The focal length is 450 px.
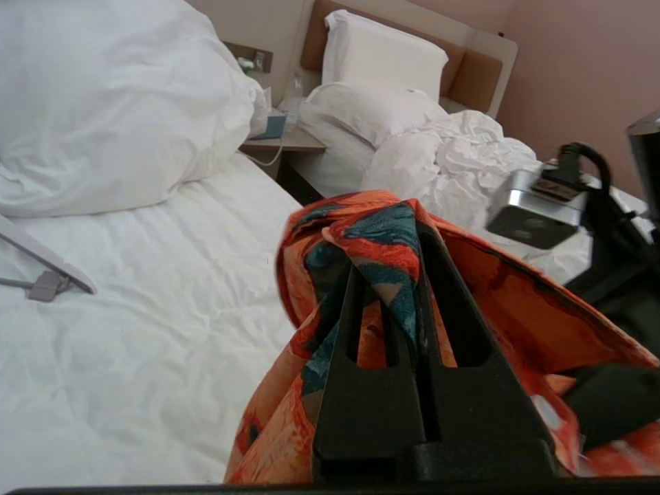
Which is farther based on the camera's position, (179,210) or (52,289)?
(179,210)

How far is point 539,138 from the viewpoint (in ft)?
7.59

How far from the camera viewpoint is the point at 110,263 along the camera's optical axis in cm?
73.8

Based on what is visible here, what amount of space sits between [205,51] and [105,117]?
0.39 m

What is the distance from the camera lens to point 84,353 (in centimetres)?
57.9

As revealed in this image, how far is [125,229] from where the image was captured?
828 mm

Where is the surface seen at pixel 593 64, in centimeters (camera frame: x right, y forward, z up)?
(125.3, 204.7, 87.1)

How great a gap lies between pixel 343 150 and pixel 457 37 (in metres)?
1.06

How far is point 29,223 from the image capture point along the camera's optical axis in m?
0.77

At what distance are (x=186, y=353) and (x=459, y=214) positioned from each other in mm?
850

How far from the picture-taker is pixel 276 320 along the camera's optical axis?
69.6cm

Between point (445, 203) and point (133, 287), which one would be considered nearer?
point (133, 287)

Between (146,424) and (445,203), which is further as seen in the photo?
(445,203)

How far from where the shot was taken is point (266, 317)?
69.9 cm

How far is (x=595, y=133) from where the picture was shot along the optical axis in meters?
2.09

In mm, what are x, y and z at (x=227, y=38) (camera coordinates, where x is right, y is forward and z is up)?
(-411, 1851, 848)

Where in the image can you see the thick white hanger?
(6,237)

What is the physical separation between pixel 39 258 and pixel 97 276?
0.264 feet
